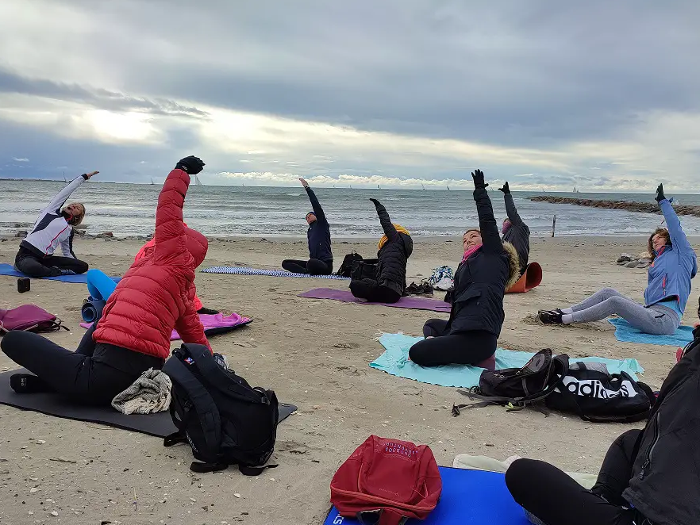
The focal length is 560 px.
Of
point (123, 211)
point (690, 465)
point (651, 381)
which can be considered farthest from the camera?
point (123, 211)

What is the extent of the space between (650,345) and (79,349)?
605cm

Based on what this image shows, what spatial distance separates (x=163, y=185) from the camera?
3.92 meters

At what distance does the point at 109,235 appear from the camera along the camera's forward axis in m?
18.7

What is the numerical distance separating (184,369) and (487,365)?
3231 millimetres

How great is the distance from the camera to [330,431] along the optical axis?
13.0 ft

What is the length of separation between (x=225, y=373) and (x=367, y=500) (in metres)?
1.14

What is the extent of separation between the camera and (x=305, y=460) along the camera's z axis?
3486 mm

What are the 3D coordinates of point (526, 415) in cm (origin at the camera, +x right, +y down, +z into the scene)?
(139, 121, 436)

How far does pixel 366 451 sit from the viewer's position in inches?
123

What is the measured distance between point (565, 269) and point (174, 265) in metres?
11.5

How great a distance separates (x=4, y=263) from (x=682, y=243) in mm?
11335

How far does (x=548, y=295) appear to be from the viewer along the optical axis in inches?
381

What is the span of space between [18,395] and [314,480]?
2.48 m

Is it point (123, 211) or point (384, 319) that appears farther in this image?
point (123, 211)

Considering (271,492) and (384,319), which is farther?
(384,319)

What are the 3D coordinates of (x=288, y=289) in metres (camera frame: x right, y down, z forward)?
(-1.02, 0.46, 9.35)

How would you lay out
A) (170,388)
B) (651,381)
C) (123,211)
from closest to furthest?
(170,388) → (651,381) → (123,211)

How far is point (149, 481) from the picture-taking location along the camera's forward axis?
3.14m

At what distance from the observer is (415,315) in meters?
7.97

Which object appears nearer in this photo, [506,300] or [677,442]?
[677,442]

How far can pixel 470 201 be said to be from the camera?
64503 mm

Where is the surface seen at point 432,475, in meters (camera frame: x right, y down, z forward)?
(0.45, 1.16, 3.02)
